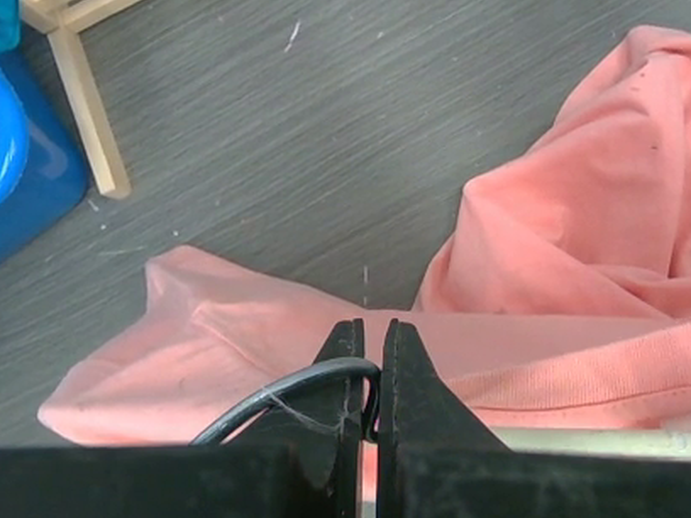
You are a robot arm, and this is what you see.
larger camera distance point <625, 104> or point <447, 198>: Point <447, 198>.
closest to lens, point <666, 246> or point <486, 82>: Point <666, 246>.
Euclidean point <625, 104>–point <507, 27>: 109 mm.
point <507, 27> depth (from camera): 434 mm.
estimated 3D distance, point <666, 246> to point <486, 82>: 156 mm.
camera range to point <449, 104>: 438 mm.
